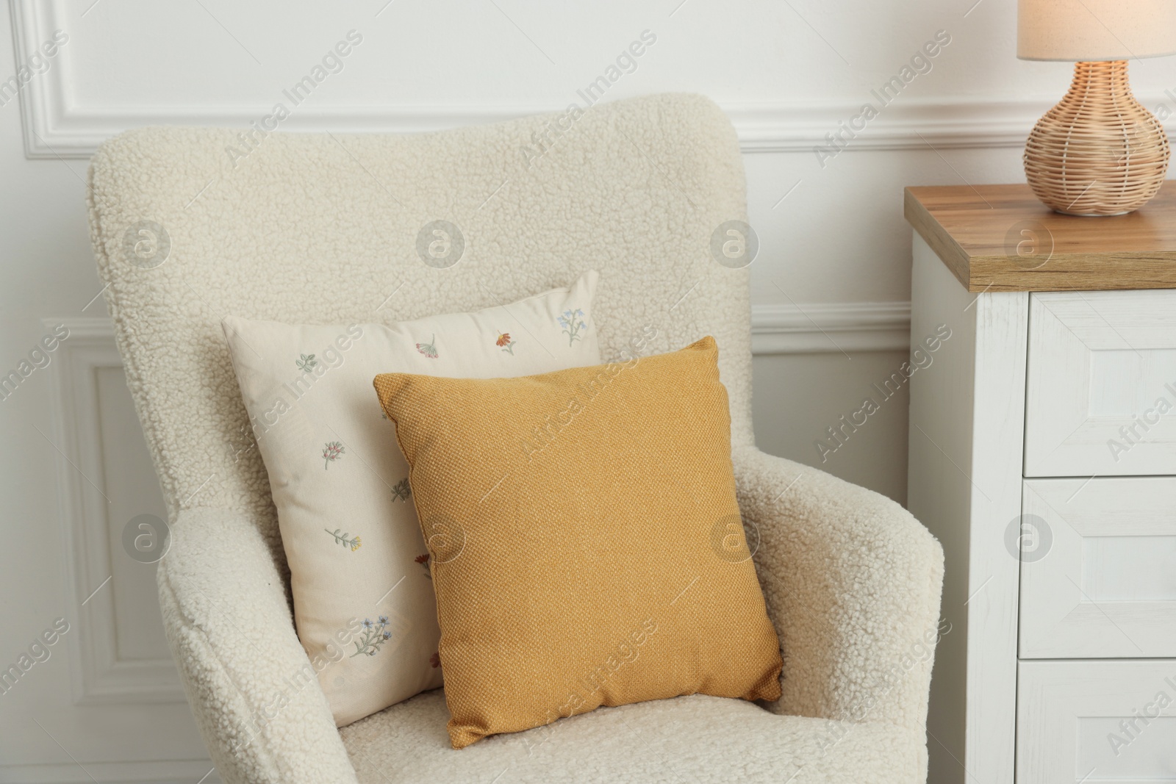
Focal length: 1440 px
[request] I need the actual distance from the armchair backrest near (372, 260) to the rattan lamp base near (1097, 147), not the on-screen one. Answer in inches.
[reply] 34.5
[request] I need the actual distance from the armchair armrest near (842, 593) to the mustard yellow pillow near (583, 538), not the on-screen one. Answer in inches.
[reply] 11.2
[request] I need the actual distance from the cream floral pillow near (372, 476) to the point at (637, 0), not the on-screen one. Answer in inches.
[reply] 30.2
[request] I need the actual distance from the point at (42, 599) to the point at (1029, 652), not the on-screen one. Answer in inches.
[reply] 53.7
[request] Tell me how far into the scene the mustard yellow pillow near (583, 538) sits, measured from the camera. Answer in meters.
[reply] 1.517
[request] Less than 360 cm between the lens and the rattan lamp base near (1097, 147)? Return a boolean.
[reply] True
